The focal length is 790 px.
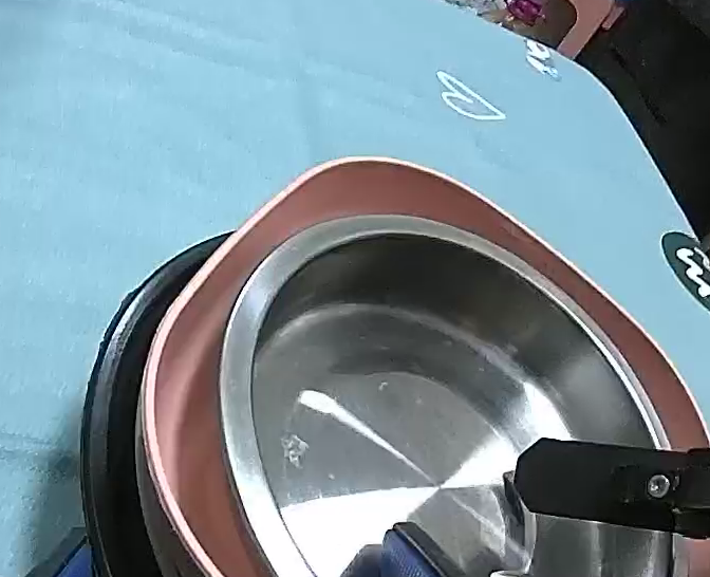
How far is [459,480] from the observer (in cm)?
20.2

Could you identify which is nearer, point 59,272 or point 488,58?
point 59,272

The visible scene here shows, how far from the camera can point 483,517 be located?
0.652 feet

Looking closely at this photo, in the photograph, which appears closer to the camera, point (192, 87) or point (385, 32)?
point (192, 87)

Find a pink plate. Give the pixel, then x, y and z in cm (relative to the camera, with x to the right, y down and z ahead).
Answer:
[194,434], at (-3.0, 2.7, 14.5)

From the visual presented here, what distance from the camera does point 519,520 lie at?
0.203 metres

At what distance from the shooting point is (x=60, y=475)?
20.3cm

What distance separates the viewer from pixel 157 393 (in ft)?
0.476

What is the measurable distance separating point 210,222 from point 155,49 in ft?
0.376

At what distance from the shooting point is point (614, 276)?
1.434ft

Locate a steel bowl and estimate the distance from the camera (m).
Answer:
[449,380], 0.216 m

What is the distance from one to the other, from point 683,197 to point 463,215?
1.194 metres

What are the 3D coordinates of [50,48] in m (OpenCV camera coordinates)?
(-0.132, -0.110, 0.324)

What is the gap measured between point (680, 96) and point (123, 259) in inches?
45.06

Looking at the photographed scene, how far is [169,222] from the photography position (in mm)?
288

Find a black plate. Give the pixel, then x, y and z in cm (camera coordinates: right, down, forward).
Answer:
[111, 434], at (-4.7, 2.8, 14.8)

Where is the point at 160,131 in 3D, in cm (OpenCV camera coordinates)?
(-8.0, -6.6, 32.0)

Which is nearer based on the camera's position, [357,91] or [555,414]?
[555,414]

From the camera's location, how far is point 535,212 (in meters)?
0.434

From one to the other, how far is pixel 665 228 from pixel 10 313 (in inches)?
17.22
